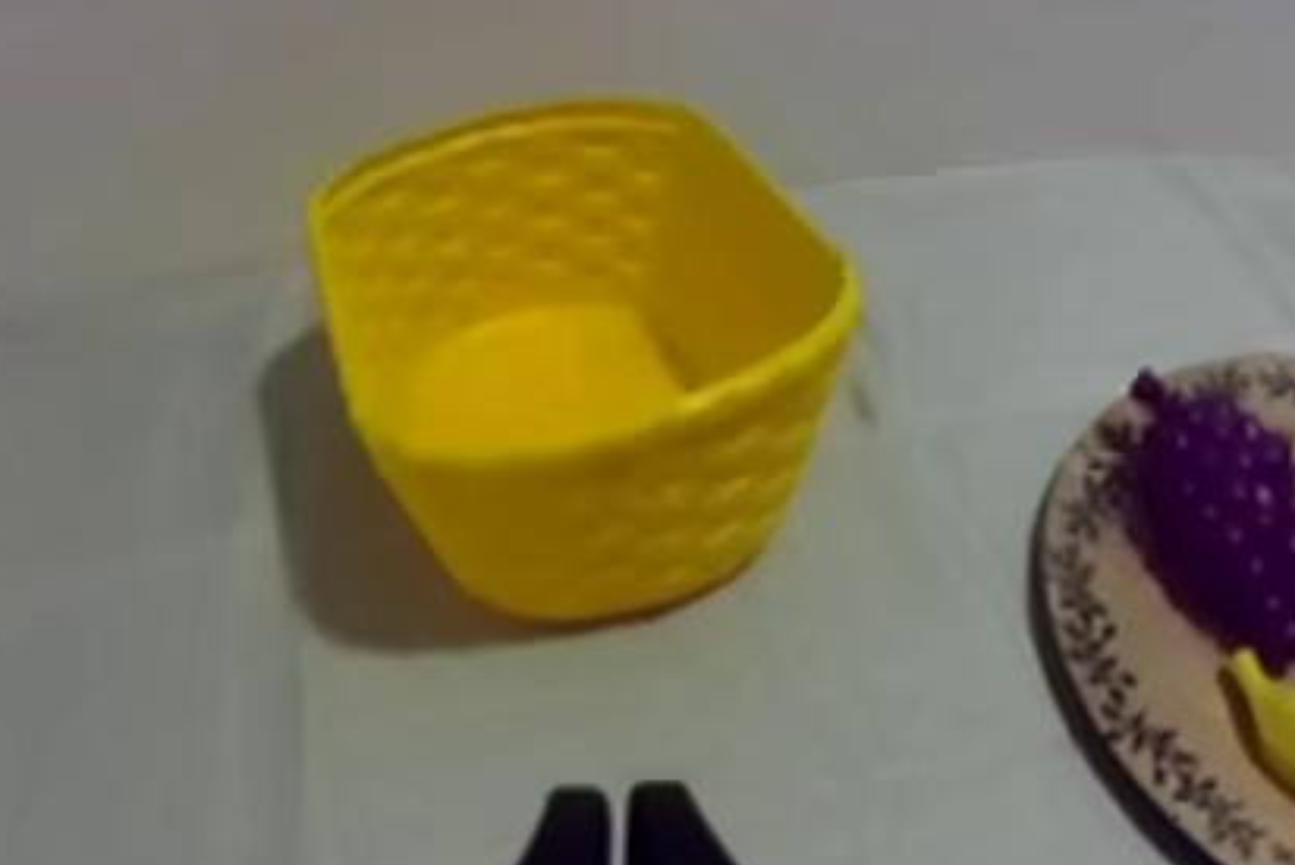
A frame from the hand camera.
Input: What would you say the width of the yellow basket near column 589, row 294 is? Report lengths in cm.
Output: 18.4 centimeters.
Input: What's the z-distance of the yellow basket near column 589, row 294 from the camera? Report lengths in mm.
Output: 610 millimeters.
